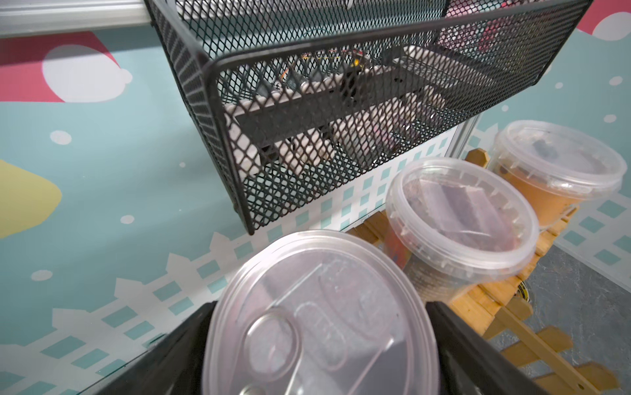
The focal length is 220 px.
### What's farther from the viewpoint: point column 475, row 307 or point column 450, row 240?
point column 475, row 307

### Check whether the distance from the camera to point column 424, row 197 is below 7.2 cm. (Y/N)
N

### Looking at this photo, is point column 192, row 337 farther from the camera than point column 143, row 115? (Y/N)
N

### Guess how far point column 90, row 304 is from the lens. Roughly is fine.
27 cm

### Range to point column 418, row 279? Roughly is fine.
12 cm

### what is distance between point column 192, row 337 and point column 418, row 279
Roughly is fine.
11 cm

